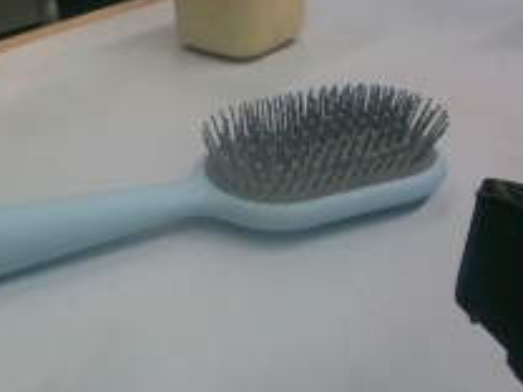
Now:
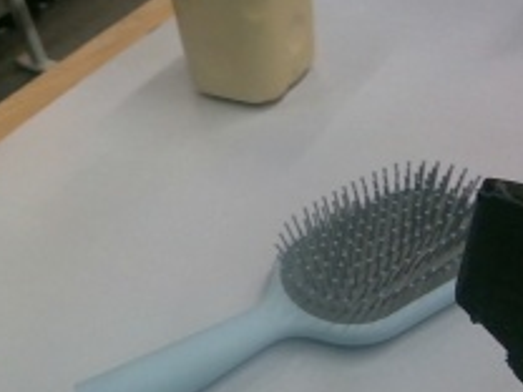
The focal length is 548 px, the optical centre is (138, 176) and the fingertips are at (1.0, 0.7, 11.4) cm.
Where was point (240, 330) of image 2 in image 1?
[146, 198]
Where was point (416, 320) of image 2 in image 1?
[340, 216]
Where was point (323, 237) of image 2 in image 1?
[256, 125]
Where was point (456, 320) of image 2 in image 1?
[392, 231]
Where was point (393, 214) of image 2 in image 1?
[339, 113]
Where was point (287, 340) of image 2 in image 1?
[196, 220]
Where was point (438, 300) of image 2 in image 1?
[370, 199]
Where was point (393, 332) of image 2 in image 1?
[311, 224]
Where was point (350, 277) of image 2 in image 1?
[275, 163]
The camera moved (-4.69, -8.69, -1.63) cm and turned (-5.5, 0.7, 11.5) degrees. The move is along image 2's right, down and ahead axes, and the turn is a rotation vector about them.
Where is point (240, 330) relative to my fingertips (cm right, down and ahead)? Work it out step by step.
Match in image 1: (146, 198)
Lens distortion: small
Without the rotation = (146, 198) rotated by (5.5, -0.7, -11.5) degrees = (138, 144)
Parallax in y = 144 − 330 = -186 px
Pixels from centre = 144 − 176 = -32 px
Depth = (focal length × move down − pixels from centre × move ahead) ÷ parallax = (548 × (-8.69) − (-32) × (-1.63)) ÷ (-186) = (-4762.12 − 52.16) ÷ (-186) = -4814.28 ÷ (-186) = 25.9 cm
Right of the camera = (x − centre x) × depth ÷ focal length = (240 − 138) × 25.9 ÷ 548 = 4.8 cm
Down from the camera = (y − centre y) × depth ÷ focal length = (330 − 176) × 25.9 ÷ 548 = 7.3 cm
Offset = (right, down, depth) − fingertips = (4.8, 7.3, 25.9) − (1.0, 0.7, 11.4) = (3.8, 6.6, 14.5) cm
Between the fingers? no
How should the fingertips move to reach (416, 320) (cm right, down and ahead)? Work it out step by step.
Match in image 1: (340, 216)
Lens distortion: small
Without the rotation = (340, 216) rotated by (5.5, -0.7, -11.5) degrees = (331, 123)
Parallax in y = 123 − 320 = -197 px
Pixels from centre = 123 − 176 = -53 px
Depth = (focal length × move down − pixels from centre × move ahead) ÷ parallax = (548 × (-8.69) − (-53) × (-1.63)) ÷ (-197) = (-4762.12 − 86.39) ÷ (-197) = -4848.51 ÷ (-197) = 24.6 cm
Right of the camera = (x − centre x) × depth ÷ focal length = (416 − 138) × 24.6 ÷ 548 = 12.5 cm
Down from the camera = (y − centre y) × depth ÷ focal length = (320 − 176) × 24.6 ÷ 548 = 6.5 cm
Offset = (right, down, depth) − fingertips = (12.5, 6.5, 24.6) − (1.0, 0.7, 11.4) = (11.5, 5.8, 13.2) cm
Between the fingers? no
